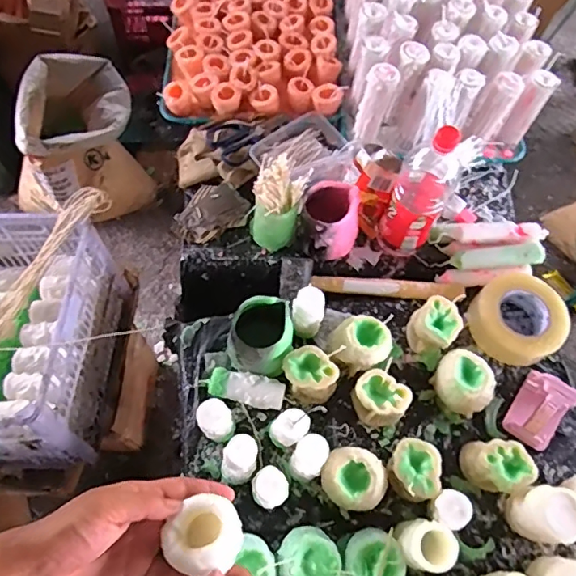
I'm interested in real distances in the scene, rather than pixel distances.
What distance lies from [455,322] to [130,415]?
756 millimetres

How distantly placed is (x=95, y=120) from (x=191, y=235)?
71.5cm

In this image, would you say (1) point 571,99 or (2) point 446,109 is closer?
(2) point 446,109

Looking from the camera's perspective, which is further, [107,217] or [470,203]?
[107,217]

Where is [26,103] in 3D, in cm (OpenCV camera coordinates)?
(-63.0, -44.5, 122.4)

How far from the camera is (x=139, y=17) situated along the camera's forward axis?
1.738 meters

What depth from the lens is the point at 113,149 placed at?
1.397m

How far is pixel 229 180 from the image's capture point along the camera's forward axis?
864mm

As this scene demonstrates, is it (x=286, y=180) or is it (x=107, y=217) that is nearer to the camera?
(x=286, y=180)

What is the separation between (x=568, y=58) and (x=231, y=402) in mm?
2142

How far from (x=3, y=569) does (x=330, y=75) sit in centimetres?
87.4

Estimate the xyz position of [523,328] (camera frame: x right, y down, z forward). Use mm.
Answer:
(366, 64, 793)

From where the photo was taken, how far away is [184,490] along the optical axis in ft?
1.493

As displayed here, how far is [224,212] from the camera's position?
0.830 m

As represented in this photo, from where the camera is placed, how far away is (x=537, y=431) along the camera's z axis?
69.6 cm

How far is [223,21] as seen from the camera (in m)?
0.983

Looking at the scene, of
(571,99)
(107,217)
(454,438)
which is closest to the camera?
(454,438)

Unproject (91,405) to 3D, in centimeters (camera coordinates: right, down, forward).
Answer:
(-35.5, 21.2, 91.7)

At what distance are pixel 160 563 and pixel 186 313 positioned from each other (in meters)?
0.484

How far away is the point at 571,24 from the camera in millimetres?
2101

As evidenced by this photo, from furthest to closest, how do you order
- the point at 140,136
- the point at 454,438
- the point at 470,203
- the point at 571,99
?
the point at 571,99 > the point at 140,136 > the point at 470,203 > the point at 454,438

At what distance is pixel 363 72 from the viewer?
0.851m

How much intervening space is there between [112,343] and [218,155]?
436 millimetres
